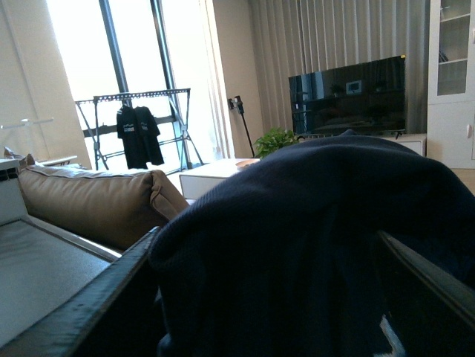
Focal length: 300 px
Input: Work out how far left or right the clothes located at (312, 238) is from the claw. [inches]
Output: right by 0.6 in
